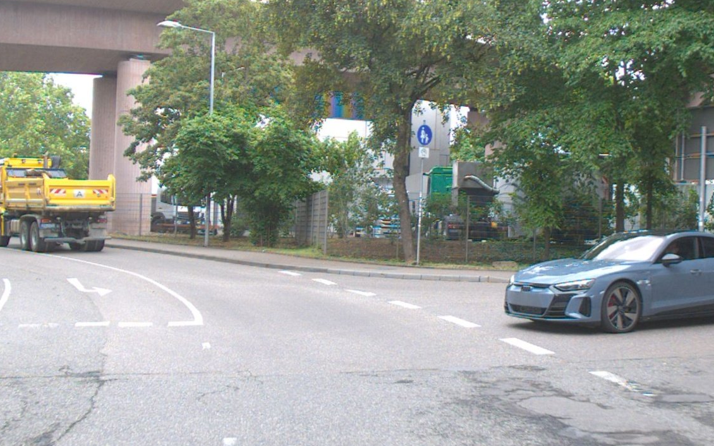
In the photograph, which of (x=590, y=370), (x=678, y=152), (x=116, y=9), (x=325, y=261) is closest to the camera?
(x=590, y=370)

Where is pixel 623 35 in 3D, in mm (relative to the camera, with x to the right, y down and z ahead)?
(7545, -5087, 28607)

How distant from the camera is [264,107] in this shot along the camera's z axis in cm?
4526

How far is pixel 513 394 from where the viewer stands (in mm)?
9254

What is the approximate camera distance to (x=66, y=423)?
26.4ft

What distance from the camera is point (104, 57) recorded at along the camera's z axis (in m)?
54.4

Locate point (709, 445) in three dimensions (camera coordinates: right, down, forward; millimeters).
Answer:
(2468, 1485, 7018)

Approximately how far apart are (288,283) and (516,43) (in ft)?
32.5

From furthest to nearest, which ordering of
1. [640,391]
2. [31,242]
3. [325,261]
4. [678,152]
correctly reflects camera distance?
[31,242] → [325,261] → [678,152] → [640,391]

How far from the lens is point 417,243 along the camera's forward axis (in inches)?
1467

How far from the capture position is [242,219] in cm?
5116

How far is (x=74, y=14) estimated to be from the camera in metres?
52.9

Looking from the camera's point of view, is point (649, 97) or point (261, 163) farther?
point (261, 163)

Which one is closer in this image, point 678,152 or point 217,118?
point 678,152

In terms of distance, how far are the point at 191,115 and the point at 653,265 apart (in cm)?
3501

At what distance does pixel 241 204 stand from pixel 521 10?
16.5 meters

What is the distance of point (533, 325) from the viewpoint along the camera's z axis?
49.9ft

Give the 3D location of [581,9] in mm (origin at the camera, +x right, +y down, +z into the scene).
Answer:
(6688, -6081, 30139)

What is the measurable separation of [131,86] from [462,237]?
24.0 m

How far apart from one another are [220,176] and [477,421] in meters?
31.8

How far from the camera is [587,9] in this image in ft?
99.1

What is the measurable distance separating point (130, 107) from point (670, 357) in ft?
151

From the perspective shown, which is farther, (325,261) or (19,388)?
(325,261)
